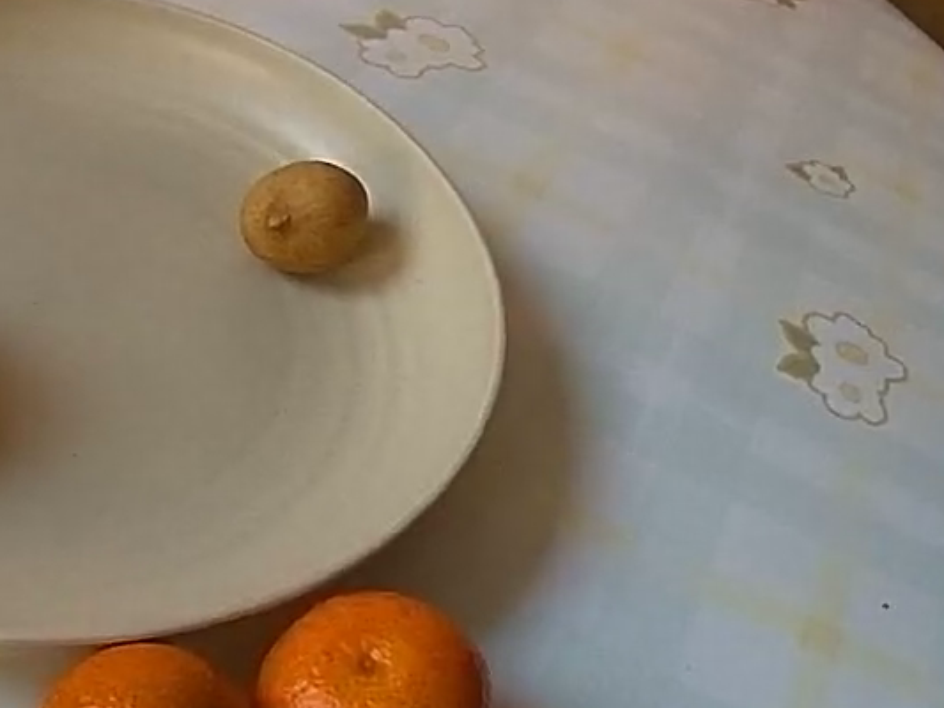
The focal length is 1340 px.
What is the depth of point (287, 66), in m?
0.312
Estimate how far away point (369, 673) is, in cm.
20.0
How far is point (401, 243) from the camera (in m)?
0.298
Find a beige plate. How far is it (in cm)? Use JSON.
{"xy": [114, 432], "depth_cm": 24.9}
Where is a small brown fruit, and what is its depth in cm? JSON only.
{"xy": [300, 216], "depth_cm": 28.0}
